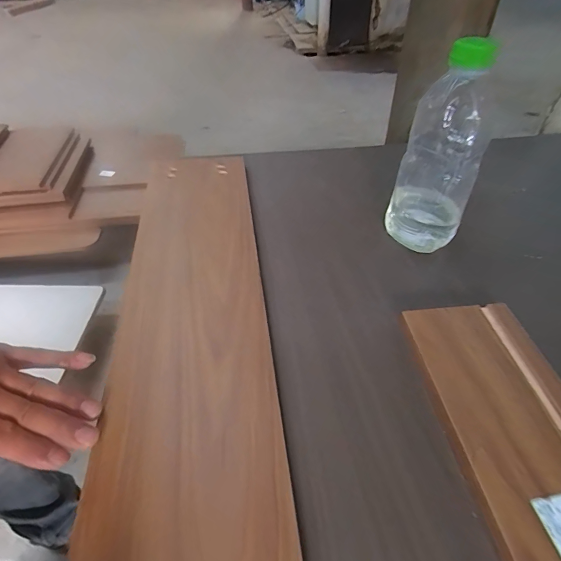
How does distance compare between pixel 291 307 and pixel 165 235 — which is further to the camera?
pixel 165 235

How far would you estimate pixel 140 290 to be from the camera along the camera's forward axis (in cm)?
38.9

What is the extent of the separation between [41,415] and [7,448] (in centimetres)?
2.7

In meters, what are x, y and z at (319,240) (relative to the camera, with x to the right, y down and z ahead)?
(0.053, -0.053, 0.489)

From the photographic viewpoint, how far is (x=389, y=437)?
299 millimetres

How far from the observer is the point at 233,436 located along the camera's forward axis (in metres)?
0.281

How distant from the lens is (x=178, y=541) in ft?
0.765

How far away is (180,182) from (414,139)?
12.86 inches

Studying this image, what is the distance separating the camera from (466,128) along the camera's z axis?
0.369m

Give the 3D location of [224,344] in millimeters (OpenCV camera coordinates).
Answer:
(-52, 60, 341)

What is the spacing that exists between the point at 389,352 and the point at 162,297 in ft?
0.773

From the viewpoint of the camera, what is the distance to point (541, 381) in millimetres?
322

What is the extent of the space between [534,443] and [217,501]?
0.793 ft

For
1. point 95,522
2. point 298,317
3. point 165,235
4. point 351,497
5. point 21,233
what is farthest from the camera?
point 21,233

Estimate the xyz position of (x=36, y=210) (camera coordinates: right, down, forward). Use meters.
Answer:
(-0.875, -0.251, 1.308)

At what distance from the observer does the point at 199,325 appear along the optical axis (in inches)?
14.09

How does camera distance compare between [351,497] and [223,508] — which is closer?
[223,508]

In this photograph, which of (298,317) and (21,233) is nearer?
(298,317)

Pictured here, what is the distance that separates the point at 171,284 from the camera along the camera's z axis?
1.297ft

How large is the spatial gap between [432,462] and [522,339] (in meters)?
0.157

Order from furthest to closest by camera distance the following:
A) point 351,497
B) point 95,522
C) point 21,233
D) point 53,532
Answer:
point 21,233 > point 53,532 > point 351,497 > point 95,522

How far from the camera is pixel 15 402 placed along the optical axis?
271 millimetres

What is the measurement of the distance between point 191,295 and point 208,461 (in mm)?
170
